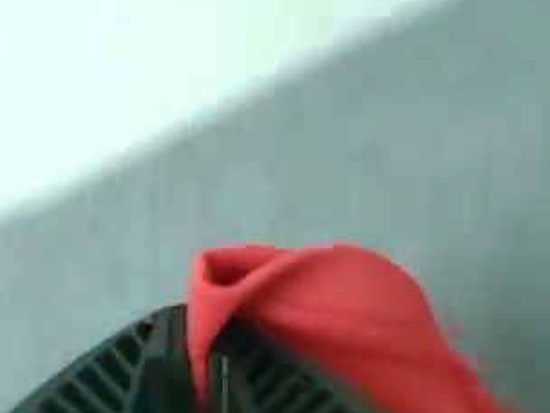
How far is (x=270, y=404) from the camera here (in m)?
0.106

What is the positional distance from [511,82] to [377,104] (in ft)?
0.258

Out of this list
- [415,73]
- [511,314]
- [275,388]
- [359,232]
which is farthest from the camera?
[415,73]

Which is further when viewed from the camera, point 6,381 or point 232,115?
point 232,115

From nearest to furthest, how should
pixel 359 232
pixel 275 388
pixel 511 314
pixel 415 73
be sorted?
pixel 275 388 < pixel 511 314 < pixel 359 232 < pixel 415 73

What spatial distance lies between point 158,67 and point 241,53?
0.177 ft

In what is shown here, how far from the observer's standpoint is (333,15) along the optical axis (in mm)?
520

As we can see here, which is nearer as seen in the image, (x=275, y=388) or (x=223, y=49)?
(x=275, y=388)

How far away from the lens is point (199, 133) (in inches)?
21.06

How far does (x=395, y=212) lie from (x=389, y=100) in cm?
8.5

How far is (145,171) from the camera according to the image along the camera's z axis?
20.79 inches

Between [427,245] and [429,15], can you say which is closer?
[427,245]

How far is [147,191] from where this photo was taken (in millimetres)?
517

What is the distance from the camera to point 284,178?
0.491 meters

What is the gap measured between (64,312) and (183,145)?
0.133 m

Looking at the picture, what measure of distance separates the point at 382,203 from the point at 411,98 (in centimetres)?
7.8

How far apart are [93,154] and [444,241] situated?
23.5 centimetres

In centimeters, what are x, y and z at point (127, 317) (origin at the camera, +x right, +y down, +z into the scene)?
(-8.4, 6.3, 46.2)

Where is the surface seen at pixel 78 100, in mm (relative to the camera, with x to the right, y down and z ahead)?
(-122, -66, 502)

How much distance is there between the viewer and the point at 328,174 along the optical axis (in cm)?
48.2

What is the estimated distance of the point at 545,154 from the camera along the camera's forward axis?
0.449 m

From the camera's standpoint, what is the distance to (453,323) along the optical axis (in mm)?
407

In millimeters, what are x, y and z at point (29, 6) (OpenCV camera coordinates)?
(-138, -112, 452)
